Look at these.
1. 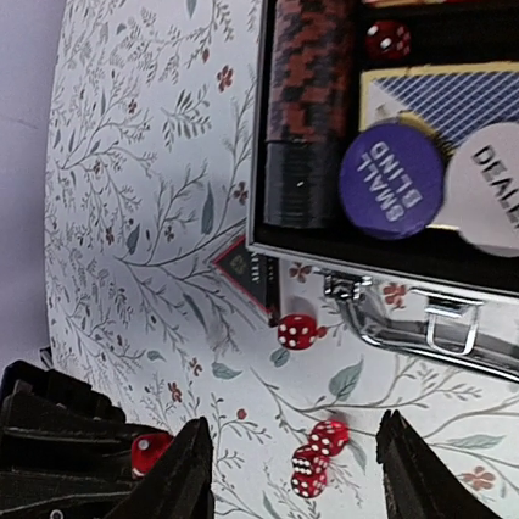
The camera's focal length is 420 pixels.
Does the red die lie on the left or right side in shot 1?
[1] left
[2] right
2
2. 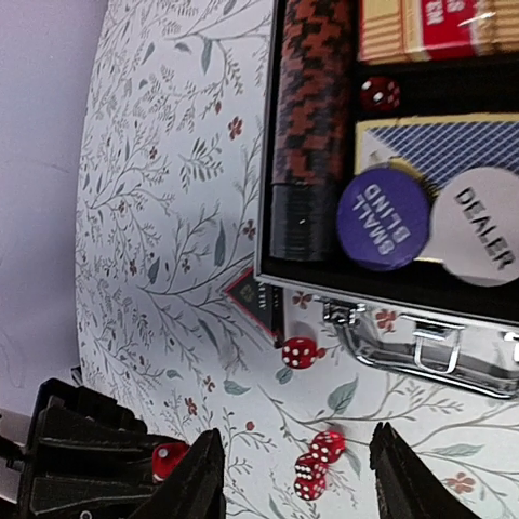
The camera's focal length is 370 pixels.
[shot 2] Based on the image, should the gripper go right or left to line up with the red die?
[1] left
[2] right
2
